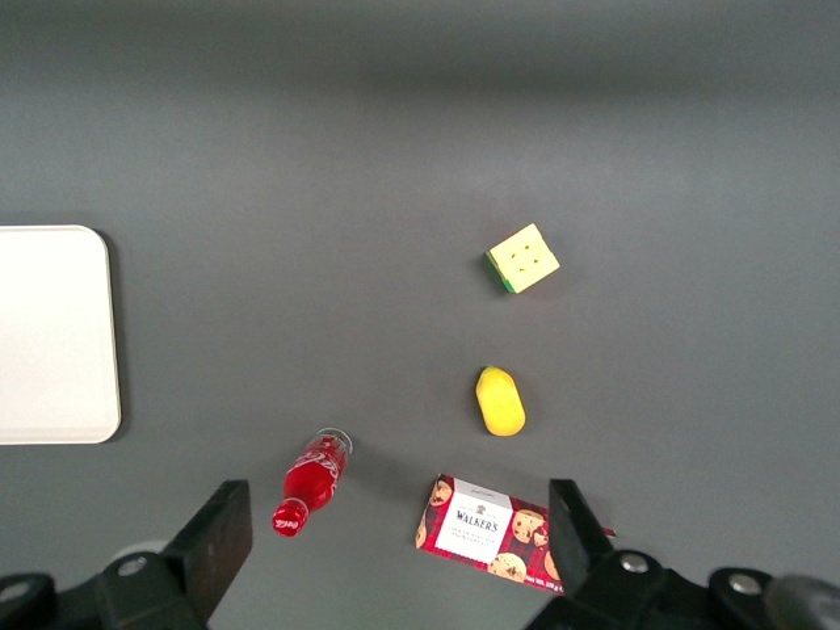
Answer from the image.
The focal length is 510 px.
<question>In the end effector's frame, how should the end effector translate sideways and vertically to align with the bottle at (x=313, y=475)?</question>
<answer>Left: 0.108 m; down: 0.156 m.</answer>
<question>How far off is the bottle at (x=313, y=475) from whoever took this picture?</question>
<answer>About 0.516 m.</answer>
